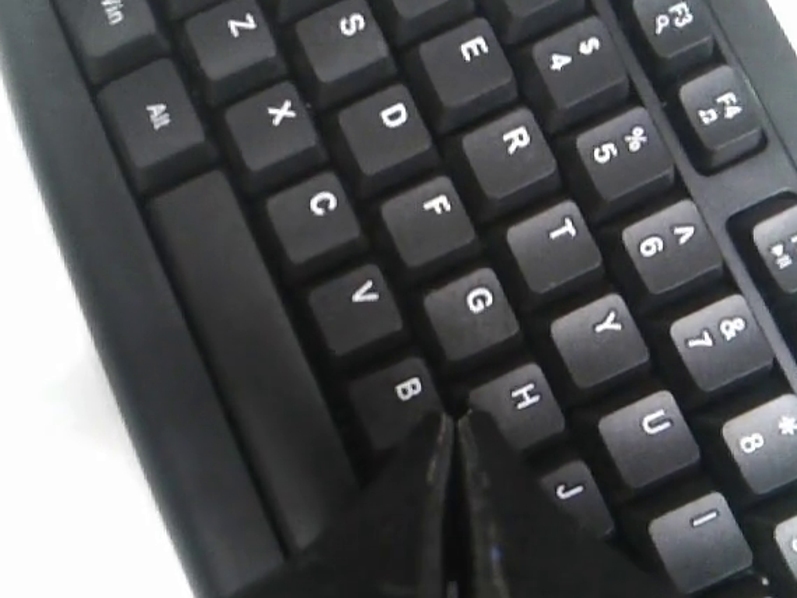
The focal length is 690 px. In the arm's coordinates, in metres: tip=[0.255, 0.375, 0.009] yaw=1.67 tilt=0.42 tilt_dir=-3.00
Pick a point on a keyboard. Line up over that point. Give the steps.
Keyboard: at (582, 222)
Where the gripper would land: (455, 497)
Offset right in the image ≈ 0.023 m
Offset up in the image ≈ 0.050 m
Image right, in the arm's axes = (cos(yaw), sin(yaw)) = (cos(1.67), sin(1.67)) = (-0.099, 0.995)
Image up, in the arm's axes = (-sin(yaw), cos(yaw)) = (-0.995, -0.099)
Move = offset right × image right + offset up × image up = 0.023 × (-0.099, 0.995) + 0.050 × (-0.995, -0.099) = (-0.052, 0.018) m
Target = tip + move = (0.255, 0.375) + (-0.052, 0.018) = (0.203, 0.393) m
Length of the move = √((-0.052)² + 0.018²) = 0.055 m
Lined up before moving (within 0.02 m)? 0.055 ≥ 0.02, so no
